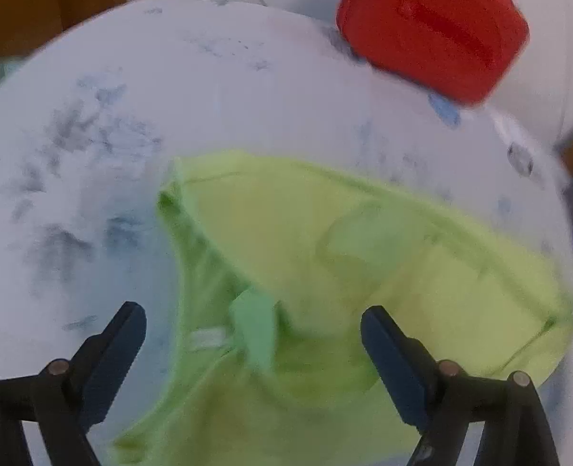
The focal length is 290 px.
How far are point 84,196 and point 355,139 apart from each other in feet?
0.90

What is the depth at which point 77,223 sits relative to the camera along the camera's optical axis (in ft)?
0.63

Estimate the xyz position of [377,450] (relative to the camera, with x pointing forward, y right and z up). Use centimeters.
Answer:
(18.4, 8.0, -17.5)

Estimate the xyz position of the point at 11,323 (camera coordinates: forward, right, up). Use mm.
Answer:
(142, -206, -72)

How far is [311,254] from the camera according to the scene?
23.3 cm

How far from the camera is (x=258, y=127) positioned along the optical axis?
0.28 metres

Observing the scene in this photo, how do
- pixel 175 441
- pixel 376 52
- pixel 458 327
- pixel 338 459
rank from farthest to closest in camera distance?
pixel 376 52 → pixel 458 327 → pixel 338 459 → pixel 175 441

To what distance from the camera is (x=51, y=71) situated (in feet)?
0.80

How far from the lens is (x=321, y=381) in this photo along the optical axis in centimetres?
19.2

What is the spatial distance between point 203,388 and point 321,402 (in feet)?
0.27

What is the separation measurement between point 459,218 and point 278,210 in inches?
8.83

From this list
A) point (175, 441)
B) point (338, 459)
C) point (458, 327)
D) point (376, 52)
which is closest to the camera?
point (175, 441)

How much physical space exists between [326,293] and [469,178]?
0.950ft

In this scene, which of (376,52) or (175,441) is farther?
(376,52)

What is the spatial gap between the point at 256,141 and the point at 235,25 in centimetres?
24.4

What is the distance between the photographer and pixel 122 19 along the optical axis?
31.7 cm

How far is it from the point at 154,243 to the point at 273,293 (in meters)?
0.10

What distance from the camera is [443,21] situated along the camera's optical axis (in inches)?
11.33

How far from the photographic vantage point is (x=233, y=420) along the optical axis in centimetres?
16.9

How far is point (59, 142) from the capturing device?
21.2cm

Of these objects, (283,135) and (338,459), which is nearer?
(338,459)

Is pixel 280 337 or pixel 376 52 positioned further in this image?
pixel 376 52

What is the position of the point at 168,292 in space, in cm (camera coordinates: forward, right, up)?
(19.3, -8.2, -4.2)
